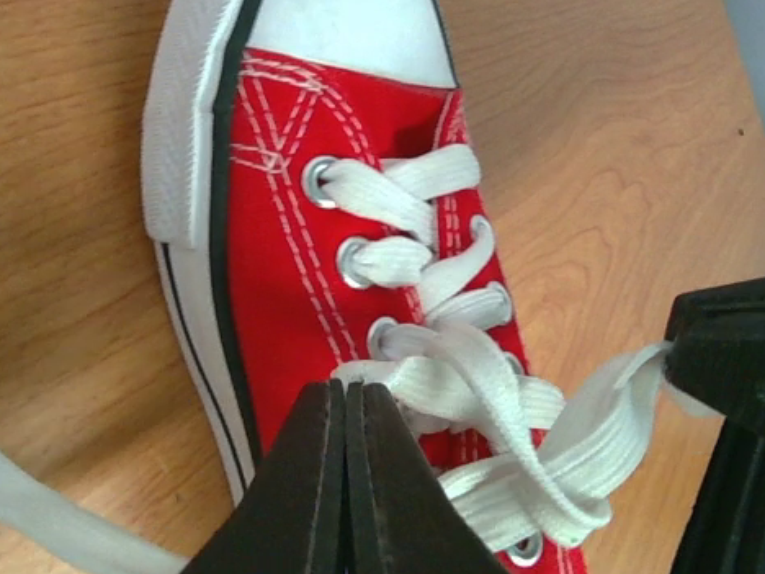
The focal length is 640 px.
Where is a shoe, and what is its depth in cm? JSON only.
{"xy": [317, 221], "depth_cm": 11.8}
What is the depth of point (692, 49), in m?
0.440
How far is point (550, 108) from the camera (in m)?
0.282
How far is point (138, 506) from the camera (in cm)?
12.9
